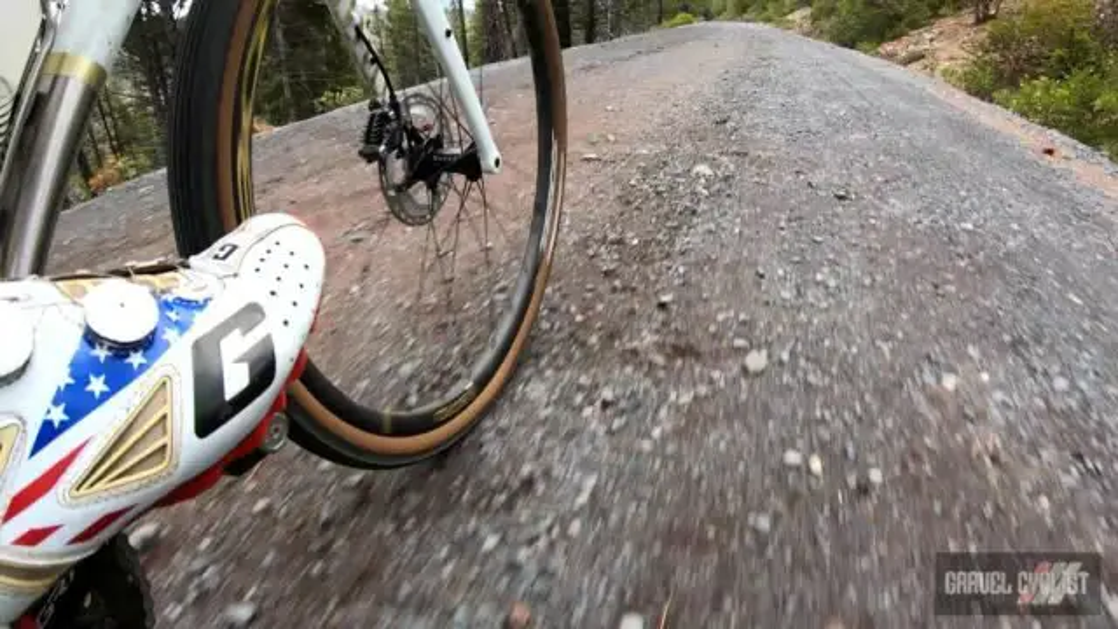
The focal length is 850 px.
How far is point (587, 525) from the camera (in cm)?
86.6
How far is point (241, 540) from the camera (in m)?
0.880
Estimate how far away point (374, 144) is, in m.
0.938
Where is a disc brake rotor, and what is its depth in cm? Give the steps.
Location: (397, 166)
Edge pixels: (409, 224), (423, 95)
Size in pixels = √((423 − 409)² + (224 − 95)²) = 130 px
Actual size ≈ 15.5 cm
Distance = focal length × actual size / size in pixels = 850 × 15.5 / 130 = 101.3 cm
